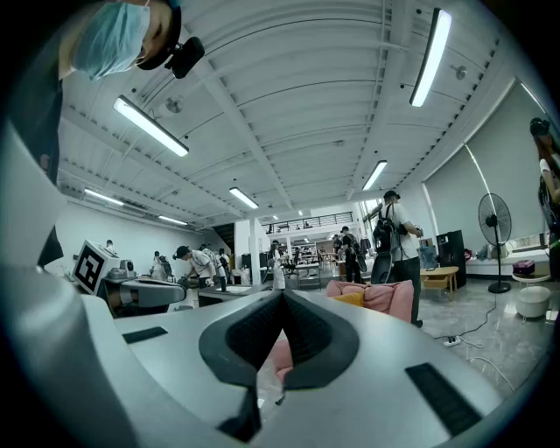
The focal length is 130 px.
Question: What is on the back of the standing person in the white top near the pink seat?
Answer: a dark backpack

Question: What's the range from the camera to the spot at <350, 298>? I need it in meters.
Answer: 0.73 meters, roughly.

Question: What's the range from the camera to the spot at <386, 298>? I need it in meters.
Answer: 0.63 meters, roughly.

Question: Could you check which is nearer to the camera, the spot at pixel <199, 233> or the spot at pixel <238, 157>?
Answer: The spot at pixel <238, 157> sits closer.

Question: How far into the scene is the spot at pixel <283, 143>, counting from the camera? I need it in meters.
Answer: About 2.03 meters from the camera.

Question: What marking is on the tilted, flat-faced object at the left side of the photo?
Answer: It has a black and white square marker pattern, like a printed tag.

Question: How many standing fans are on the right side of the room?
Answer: There is one standing fan.

